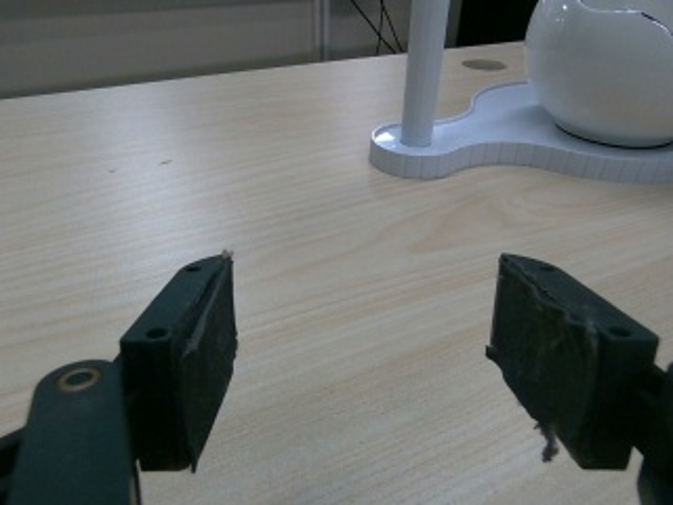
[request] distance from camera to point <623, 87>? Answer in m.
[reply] About 0.251m.
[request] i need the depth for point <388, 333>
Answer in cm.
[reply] About 17.6cm.
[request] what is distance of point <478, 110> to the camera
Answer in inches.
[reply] About 13.6in.
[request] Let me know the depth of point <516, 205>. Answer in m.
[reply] About 0.256m.
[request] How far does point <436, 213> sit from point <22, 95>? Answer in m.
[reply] About 1.539m.
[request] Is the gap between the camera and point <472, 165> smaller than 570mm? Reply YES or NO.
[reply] YES.
